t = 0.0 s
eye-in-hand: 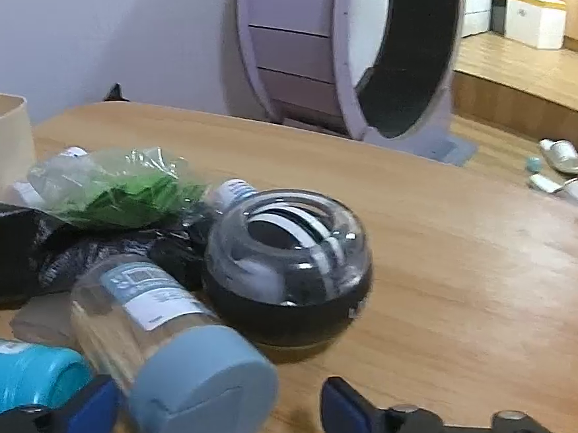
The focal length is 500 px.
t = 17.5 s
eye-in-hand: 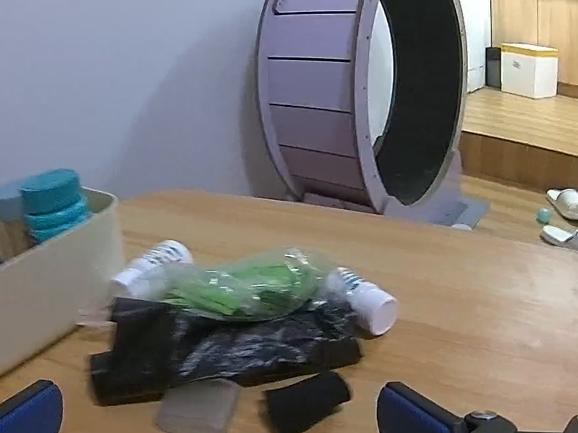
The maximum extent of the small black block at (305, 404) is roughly 4.4 centimeters.
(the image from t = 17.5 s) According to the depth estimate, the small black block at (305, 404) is 23.0 centimeters from the camera.
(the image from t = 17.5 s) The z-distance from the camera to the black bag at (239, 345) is 25.9 centimeters.
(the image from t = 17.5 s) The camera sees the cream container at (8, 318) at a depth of 27.9 centimeters.
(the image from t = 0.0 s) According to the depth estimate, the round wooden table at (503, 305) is 22.3 centimeters from the camera.
